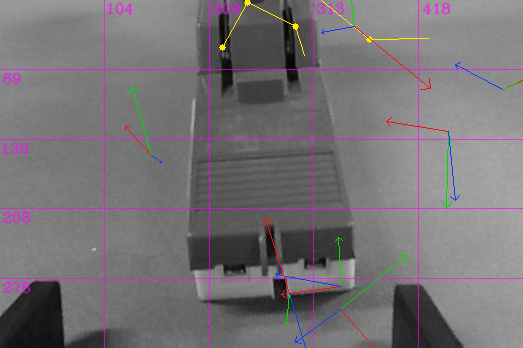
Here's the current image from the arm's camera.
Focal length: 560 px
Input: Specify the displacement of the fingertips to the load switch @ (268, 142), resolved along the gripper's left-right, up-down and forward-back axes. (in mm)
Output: 12 millimetres right, 51 millimetres up and 3 millimetres forward in the hand's frame.
